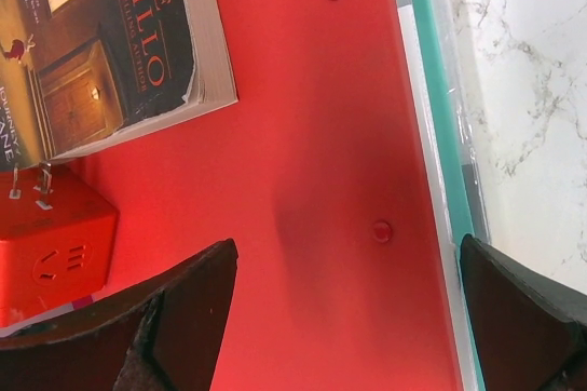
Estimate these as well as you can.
From the wrist camera's view, if the gripper slides right, is it moving toward or away from the book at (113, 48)? away from
Would swinging the camera right bring the book closer to the middle of the image? no
